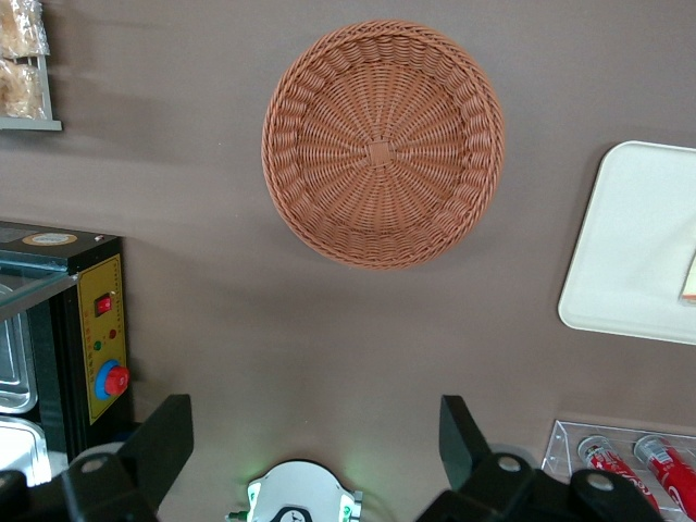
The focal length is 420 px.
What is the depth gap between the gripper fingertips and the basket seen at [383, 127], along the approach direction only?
41 centimeters.
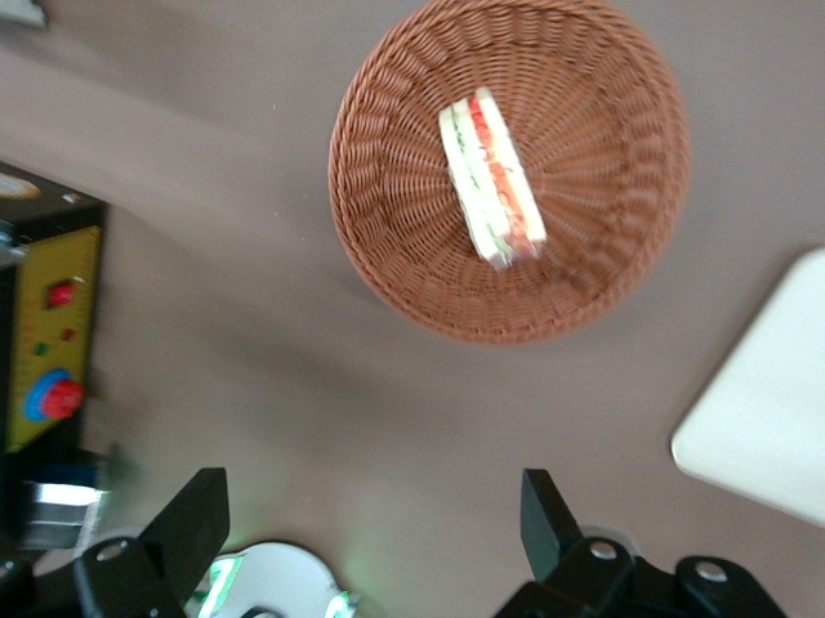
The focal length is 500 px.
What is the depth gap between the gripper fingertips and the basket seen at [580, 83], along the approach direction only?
30 centimeters.
